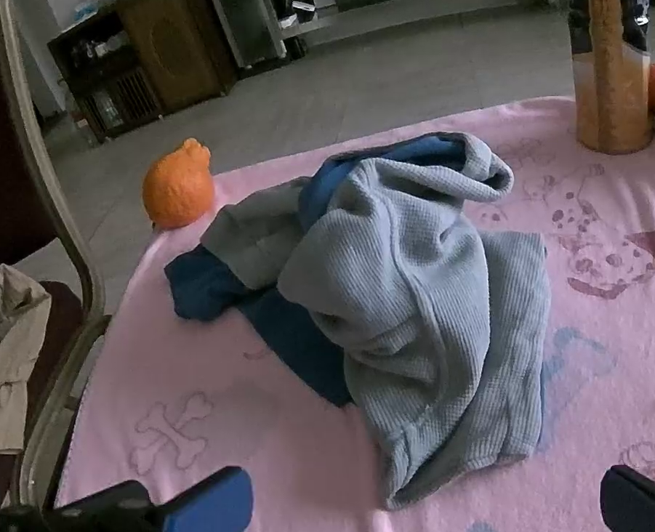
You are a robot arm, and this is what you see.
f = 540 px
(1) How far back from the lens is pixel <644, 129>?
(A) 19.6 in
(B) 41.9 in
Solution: A
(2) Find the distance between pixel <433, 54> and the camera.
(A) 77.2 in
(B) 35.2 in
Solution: A
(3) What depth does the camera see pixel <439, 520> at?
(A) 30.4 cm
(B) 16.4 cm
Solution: A
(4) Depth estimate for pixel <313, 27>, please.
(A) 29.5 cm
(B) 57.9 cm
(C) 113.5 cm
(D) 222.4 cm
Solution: D
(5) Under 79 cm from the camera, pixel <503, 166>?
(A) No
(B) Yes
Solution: B
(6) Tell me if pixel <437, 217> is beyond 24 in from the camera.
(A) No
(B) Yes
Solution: A
